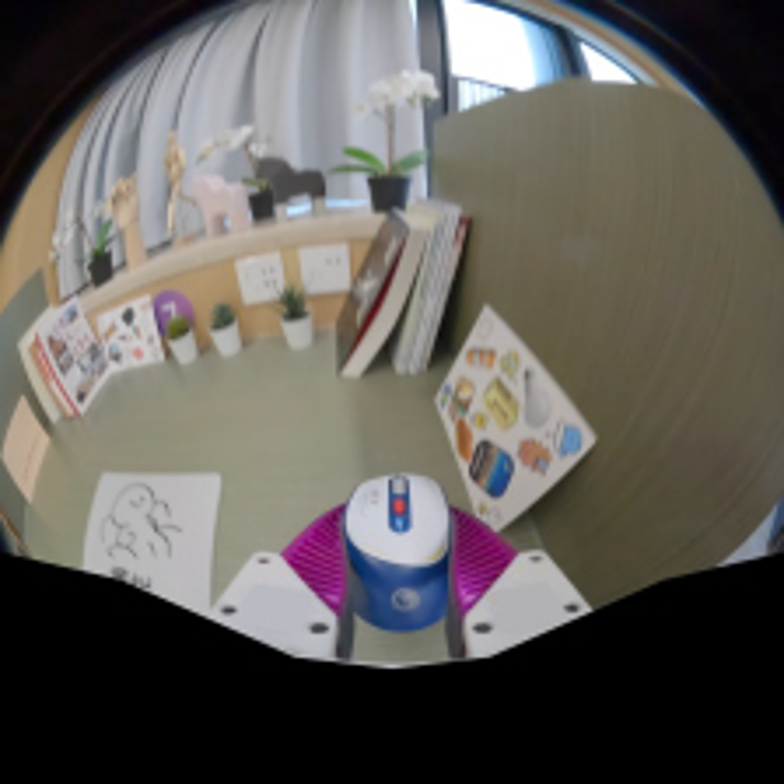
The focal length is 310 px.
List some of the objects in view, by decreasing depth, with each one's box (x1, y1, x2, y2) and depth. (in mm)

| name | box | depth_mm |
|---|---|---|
| white wall socket | [298, 245, 350, 294] | 504 |
| small potted succulent | [210, 304, 242, 357] | 502 |
| white wall socket | [234, 252, 284, 304] | 490 |
| small potted succulent | [276, 287, 312, 350] | 490 |
| small potted succulent | [164, 315, 200, 364] | 482 |
| purple round object | [154, 290, 196, 336] | 476 |
| book | [410, 217, 469, 374] | 459 |
| book | [392, 200, 462, 374] | 434 |
| book | [336, 210, 410, 371] | 394 |
| book | [340, 214, 434, 378] | 374 |
| book | [434, 304, 595, 528] | 265 |

